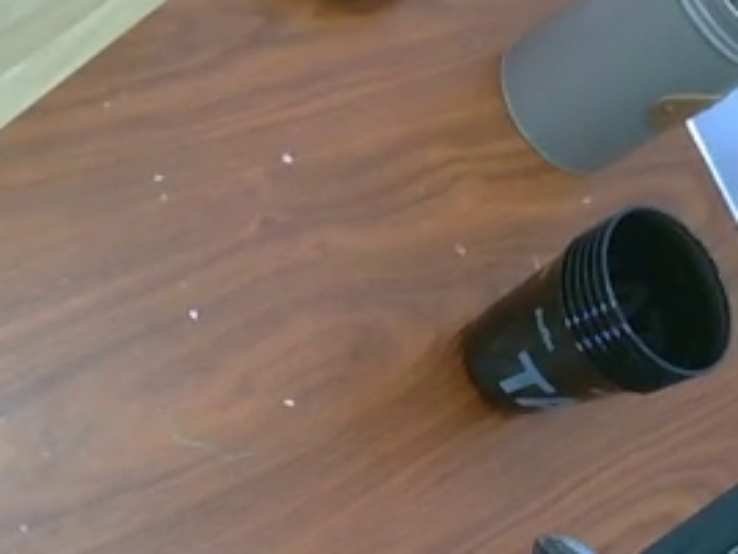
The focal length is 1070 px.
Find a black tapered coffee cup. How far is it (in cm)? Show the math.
Position in the image: (613, 322)
Edges: (463, 359), (718, 274)
Span in pixels = sqrt((718 - 463)^2 + (359 - 274)^2) = 269 px
Real span: about 13.9 cm
Depth = focal length * real span / span in pixels = 1070 * 13.9 / 269 = 55.3 cm
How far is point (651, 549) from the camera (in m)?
0.636
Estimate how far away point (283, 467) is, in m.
0.523
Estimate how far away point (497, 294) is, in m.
0.636
